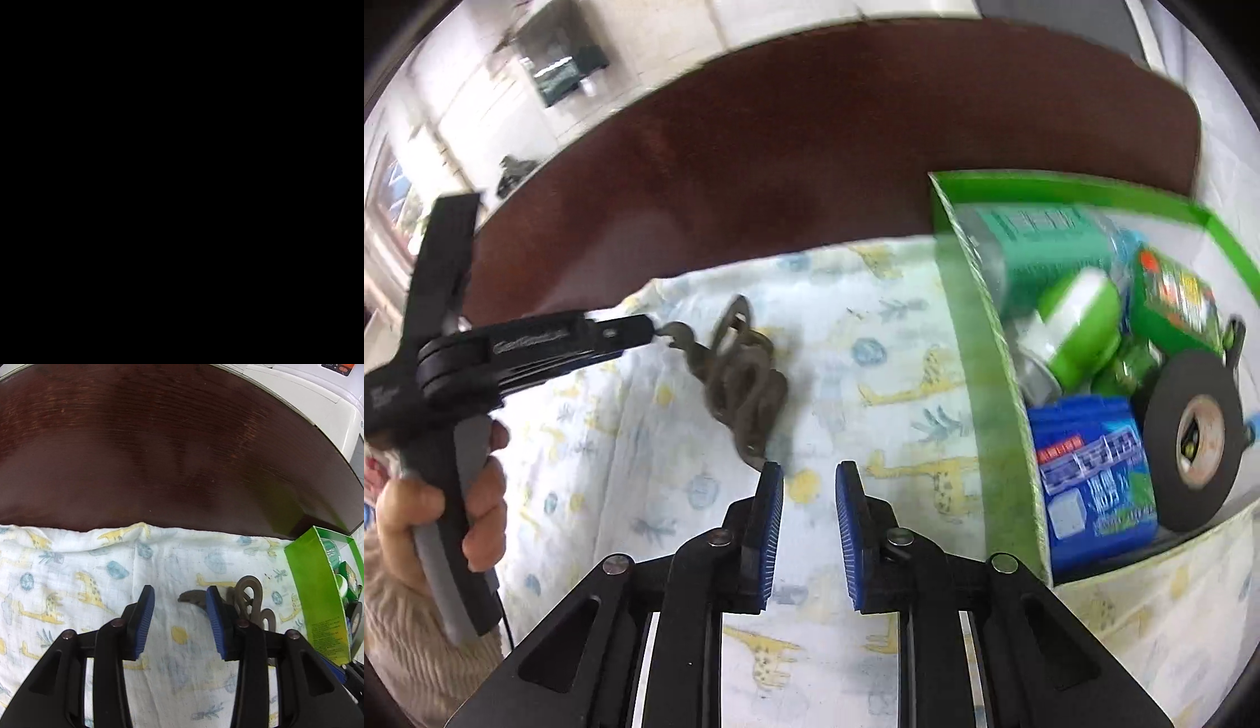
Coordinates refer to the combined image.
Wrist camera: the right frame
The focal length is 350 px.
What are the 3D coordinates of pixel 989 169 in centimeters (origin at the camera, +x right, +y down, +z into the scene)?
(10.3, -12.3, 15.1)

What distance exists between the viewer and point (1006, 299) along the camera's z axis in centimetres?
14.6

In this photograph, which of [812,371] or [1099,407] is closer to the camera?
[1099,407]

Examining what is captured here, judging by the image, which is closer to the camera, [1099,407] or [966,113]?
[1099,407]

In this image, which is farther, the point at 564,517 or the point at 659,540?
the point at 564,517

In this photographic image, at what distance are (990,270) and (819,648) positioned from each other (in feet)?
0.61

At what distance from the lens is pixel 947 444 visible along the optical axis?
0.494 feet

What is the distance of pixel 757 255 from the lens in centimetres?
22.2

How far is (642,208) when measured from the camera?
0.622 feet

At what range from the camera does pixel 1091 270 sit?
110mm

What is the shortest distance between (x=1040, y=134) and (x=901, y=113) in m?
0.08

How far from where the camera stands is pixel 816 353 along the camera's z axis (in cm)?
19.9

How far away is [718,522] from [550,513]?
0.15 meters

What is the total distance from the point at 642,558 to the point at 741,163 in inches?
9.02

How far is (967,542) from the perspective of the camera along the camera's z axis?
4.90 inches

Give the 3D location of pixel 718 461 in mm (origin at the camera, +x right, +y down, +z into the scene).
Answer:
(-49, 42, 178)

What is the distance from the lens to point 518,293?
249mm

